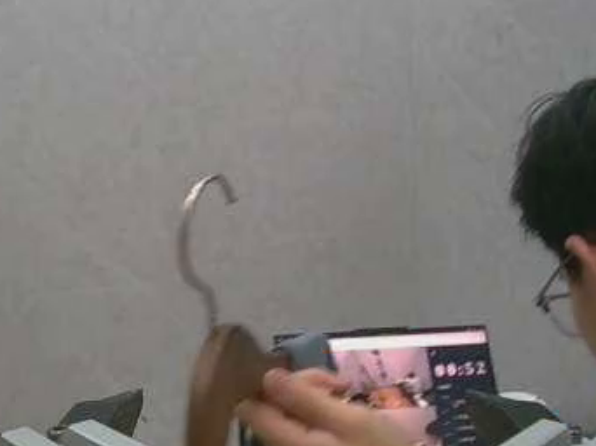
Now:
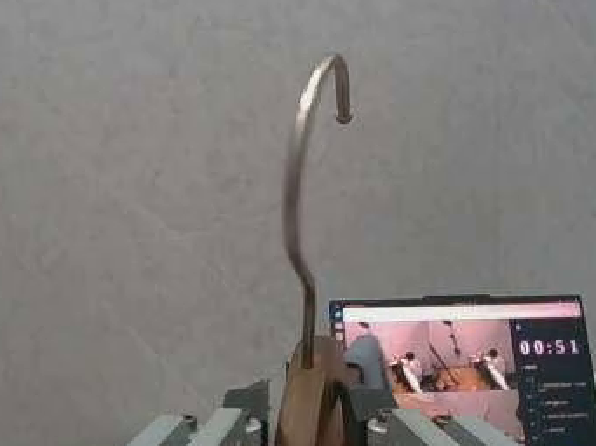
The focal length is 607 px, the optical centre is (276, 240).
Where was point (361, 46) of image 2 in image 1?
[296, 118]
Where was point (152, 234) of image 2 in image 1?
[118, 282]
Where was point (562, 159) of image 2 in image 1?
[469, 210]
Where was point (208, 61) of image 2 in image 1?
[166, 133]
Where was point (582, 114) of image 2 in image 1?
[484, 172]
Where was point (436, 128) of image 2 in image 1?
[362, 186]
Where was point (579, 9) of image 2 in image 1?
[477, 86]
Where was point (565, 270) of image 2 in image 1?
[476, 305]
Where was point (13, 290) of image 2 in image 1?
out of view
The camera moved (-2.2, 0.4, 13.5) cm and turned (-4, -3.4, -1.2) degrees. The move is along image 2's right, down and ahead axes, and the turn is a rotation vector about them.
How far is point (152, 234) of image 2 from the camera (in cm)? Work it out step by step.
In image 1: (118, 282)
Lens distortion: small
Without the rotation = (118, 282) rotated by (4, 3.4, 1.2) degrees = (156, 236)
Parallax in x = 156 - 152 = 4 px, too small to triangulate
Depth ≈ 85.9 cm
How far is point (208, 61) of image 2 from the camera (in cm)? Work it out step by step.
In image 1: (166, 133)
Lens distortion: small
Without the rotation = (166, 133) rotated by (4, 3.4, 1.2) degrees = (204, 88)
Parallax in y = 88 - 61 = 27 px
Pixels from centre = 88 - 240 = -152 px
Depth = (focal length · move down - pixels from centre · move ahead) / parallax = (607 · 0.4 - (-152) · 13.5) / 27 = (242.8 - (-2052)) / 27 = 2294.8 / 27 = 85.0 cm
